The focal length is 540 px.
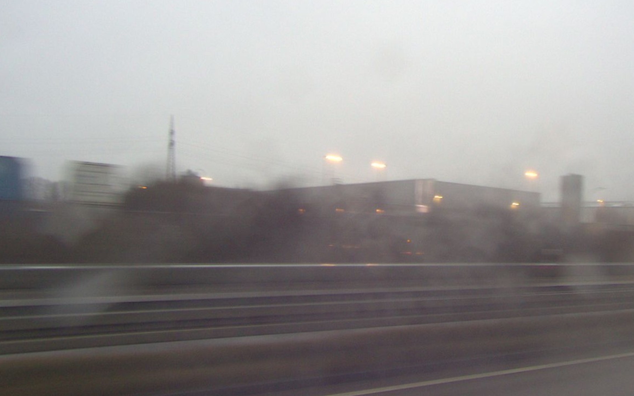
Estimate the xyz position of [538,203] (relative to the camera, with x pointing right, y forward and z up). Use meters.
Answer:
(12.17, 28.64, -0.24)

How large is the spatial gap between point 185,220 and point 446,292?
15984 mm

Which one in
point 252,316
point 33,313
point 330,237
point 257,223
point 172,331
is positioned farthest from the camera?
point 330,237

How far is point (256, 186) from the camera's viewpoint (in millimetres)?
21662

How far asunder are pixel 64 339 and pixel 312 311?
2.50 meters

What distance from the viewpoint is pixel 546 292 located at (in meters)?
7.71

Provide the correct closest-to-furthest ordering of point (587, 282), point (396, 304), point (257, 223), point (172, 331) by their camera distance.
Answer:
point (172, 331) → point (396, 304) → point (587, 282) → point (257, 223)

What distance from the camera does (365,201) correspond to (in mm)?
24236

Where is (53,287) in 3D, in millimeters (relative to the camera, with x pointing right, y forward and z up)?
(-2472, 5278, -823)

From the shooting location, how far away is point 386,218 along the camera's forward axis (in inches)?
977

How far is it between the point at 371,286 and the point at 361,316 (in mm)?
850

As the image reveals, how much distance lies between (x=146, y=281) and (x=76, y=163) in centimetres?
3290

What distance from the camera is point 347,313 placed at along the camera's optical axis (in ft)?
20.6

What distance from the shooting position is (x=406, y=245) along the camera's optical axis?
2395cm

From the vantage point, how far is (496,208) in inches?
1129

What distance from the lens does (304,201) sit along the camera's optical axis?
26.5 metres

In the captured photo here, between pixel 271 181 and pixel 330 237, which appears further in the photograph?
pixel 271 181

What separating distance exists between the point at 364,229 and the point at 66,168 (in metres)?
25.8

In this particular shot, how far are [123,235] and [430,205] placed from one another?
14894mm

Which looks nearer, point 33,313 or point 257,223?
point 33,313

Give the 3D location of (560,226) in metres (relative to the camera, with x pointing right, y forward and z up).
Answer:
(13.44, 28.49, -1.44)

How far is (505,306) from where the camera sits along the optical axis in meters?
7.41

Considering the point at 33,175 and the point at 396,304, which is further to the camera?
the point at 33,175
